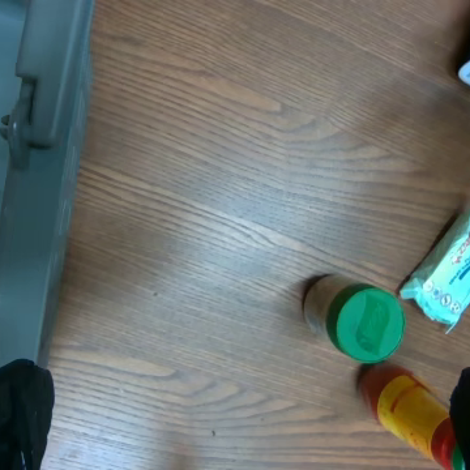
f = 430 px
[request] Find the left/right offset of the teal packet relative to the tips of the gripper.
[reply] 209 millimeters right
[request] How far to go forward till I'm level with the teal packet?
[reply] ~307 millimeters
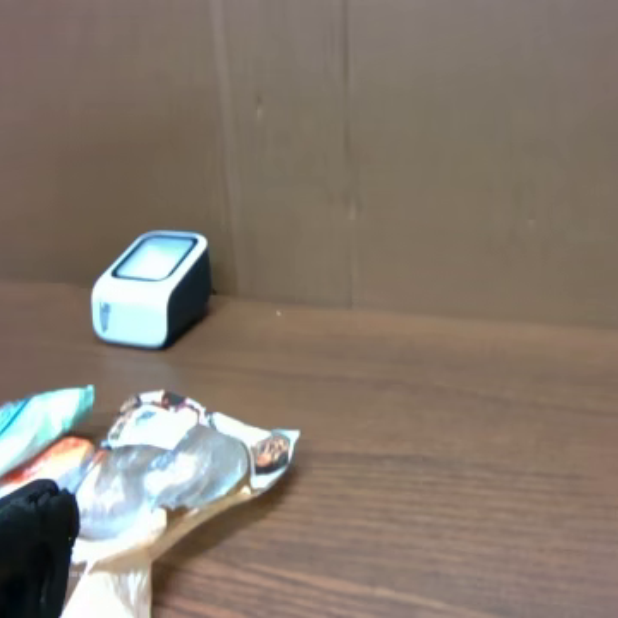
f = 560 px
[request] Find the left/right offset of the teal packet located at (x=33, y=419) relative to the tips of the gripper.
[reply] 229 millimeters left
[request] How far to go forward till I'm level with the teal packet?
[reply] ~242 millimeters
